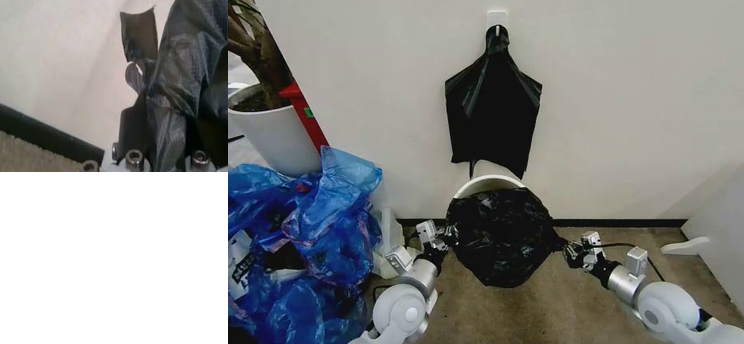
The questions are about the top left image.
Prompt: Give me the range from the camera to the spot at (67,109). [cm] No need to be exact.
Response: 46 centimetres

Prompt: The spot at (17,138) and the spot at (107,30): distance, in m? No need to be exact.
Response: 0.26 metres

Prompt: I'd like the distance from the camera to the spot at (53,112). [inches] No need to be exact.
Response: 18 inches

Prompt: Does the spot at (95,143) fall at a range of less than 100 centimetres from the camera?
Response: Yes

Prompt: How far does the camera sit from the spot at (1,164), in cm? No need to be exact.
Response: 44 centimetres

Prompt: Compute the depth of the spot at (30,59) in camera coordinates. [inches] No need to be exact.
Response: 16 inches

